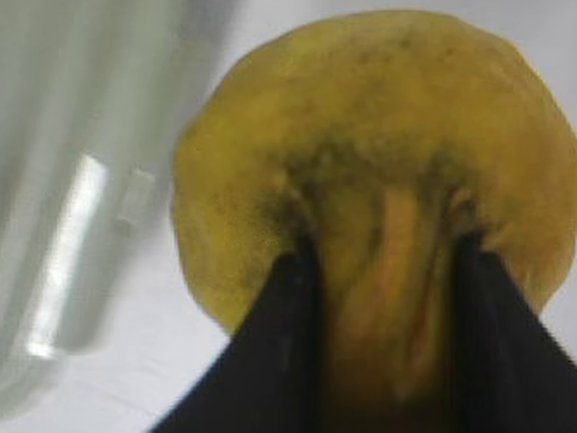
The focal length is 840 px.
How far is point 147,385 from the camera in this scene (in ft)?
0.932

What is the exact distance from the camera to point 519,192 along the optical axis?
0.124 metres

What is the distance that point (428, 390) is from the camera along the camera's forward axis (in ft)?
0.361

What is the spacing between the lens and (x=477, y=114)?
0.120 metres

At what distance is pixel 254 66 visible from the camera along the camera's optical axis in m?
0.139

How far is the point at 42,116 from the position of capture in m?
0.226

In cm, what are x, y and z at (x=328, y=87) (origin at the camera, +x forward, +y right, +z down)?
(12.6, 0.6, -1.9)

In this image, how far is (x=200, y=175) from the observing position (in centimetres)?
13.8

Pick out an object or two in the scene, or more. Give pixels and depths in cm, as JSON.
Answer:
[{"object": "pear", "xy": [381, 180], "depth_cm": 11.8}]

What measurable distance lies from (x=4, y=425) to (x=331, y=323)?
0.211 m

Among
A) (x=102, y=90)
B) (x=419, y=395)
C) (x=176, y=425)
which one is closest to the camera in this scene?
(x=176, y=425)

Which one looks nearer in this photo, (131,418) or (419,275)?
(419,275)

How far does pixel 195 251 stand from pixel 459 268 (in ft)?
0.163

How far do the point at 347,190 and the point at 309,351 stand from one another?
2.9 centimetres

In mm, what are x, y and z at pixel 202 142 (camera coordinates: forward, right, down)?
(138, -14, -12)

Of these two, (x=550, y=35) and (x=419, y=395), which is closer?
(x=419, y=395)

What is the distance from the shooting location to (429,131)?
0.119 metres
